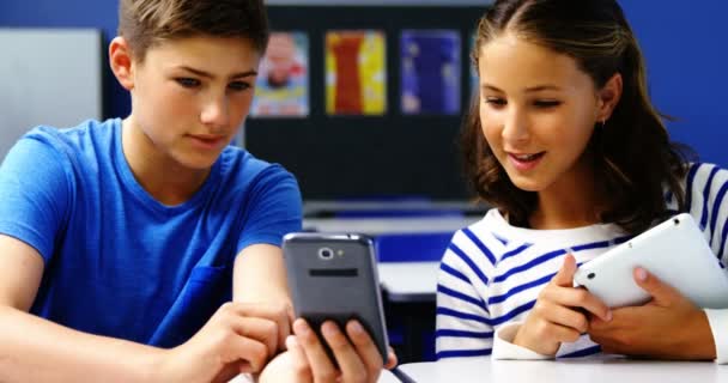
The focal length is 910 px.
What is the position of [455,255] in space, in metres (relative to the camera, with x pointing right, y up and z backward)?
(0.18, -0.13, -1.81)

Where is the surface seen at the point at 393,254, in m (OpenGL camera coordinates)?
(0.12, -0.26, -3.78)

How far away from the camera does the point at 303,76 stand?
19.5 ft

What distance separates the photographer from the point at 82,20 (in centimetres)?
594

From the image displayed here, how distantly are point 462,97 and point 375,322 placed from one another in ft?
16.2

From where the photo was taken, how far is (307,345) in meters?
1.18

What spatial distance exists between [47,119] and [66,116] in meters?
0.11

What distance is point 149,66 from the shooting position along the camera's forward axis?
1.55 meters

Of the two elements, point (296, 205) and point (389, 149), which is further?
point (389, 149)

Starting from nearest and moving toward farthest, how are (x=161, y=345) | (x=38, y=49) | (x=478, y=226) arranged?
1. (x=161, y=345)
2. (x=478, y=226)
3. (x=38, y=49)

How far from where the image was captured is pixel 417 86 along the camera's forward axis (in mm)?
6012

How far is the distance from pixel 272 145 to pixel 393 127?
2.61 feet

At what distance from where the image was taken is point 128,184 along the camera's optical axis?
5.32 ft

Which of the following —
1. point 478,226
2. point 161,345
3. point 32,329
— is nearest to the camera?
point 32,329

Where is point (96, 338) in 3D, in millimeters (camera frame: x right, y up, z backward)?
(-390, -214, -1330)

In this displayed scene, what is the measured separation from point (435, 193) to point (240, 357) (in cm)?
463

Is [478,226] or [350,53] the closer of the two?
[478,226]

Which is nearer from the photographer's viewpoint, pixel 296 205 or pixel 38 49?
pixel 296 205

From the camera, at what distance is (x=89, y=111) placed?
5520 mm

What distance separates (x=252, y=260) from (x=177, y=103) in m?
0.29

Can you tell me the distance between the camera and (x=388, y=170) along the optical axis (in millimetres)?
5875

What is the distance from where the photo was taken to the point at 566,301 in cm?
143

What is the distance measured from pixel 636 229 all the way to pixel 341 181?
13.8 feet
